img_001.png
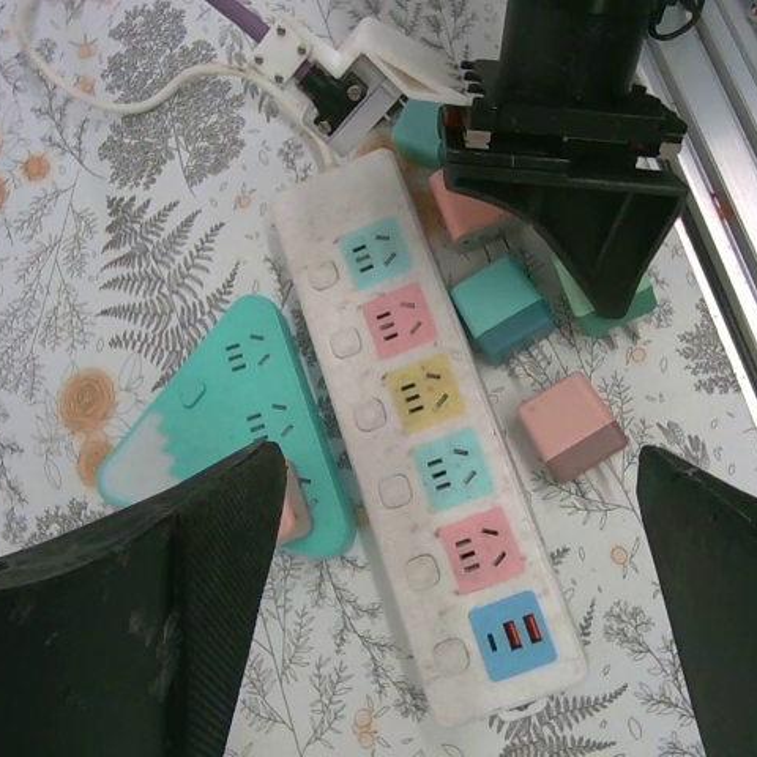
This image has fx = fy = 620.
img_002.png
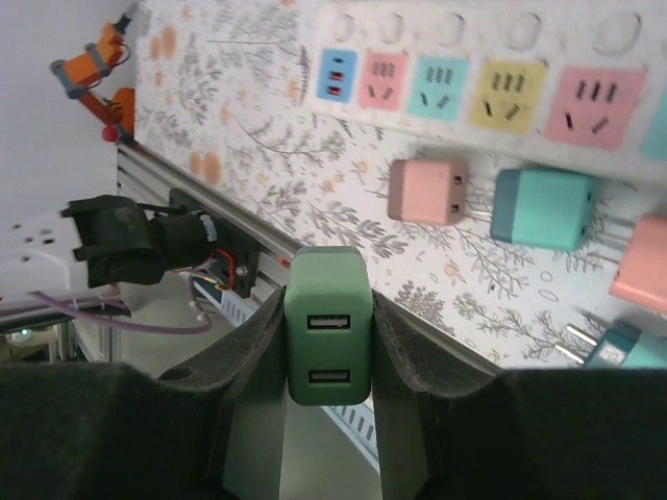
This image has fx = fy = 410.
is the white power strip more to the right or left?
Right
